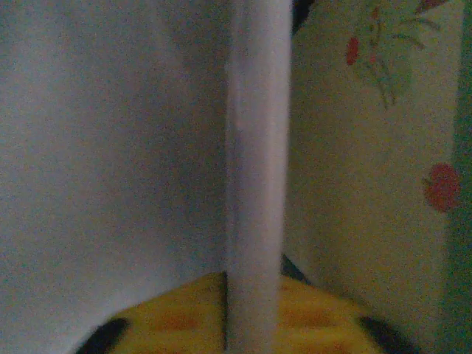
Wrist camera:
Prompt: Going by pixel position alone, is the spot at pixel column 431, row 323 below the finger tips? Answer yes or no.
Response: Yes.

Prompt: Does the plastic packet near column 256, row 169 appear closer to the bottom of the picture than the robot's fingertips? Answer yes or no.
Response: No.

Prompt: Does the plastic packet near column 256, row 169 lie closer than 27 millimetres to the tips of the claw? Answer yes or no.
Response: No.

